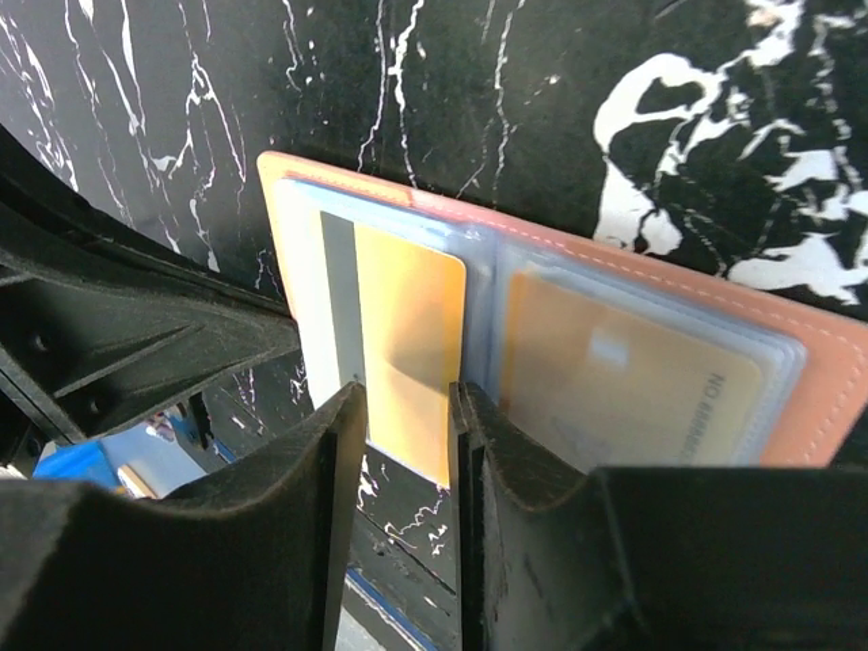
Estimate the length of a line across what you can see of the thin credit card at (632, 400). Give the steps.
Physical span: about 5.5 cm
Edges: (502, 352), (740, 441)
Apparent span = sqrt((740 - 502)^2 + (441 - 352)^2) = 254 px
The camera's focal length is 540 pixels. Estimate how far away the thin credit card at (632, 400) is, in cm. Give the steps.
Distance = focal length * physical span / apparent span = 540 * 5.5 / 254 = 11.7 cm
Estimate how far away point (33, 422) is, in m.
0.171
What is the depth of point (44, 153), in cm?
31.1
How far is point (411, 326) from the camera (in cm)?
15.1
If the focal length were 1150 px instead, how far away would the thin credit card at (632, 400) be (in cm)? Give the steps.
Distance = focal length * physical span / apparent span = 1150 * 5.5 / 254 = 24.9 cm
